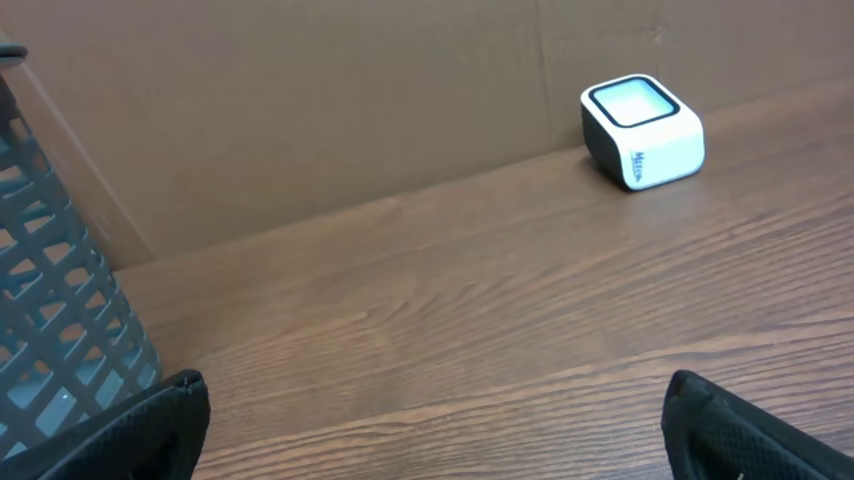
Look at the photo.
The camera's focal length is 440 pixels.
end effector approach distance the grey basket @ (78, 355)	0.136 m
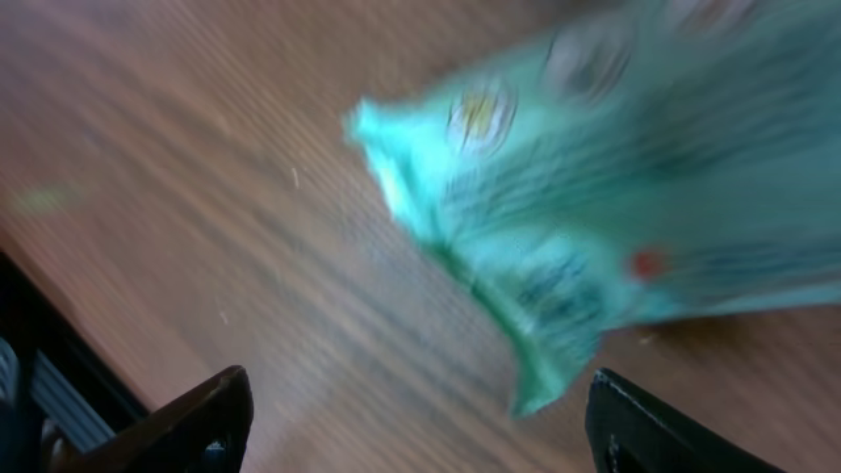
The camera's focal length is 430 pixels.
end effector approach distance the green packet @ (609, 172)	0.023 m
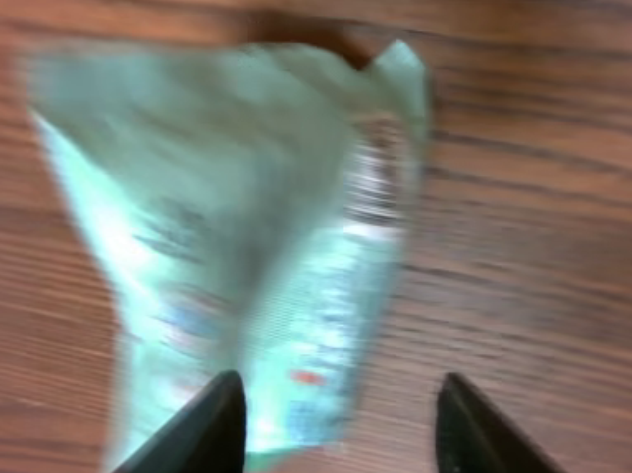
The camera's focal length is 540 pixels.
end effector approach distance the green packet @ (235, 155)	0.053 m
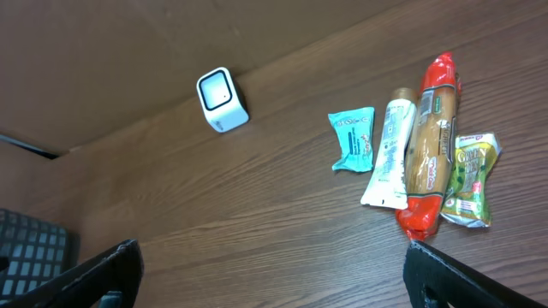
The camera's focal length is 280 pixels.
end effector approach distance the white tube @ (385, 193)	0.294 m
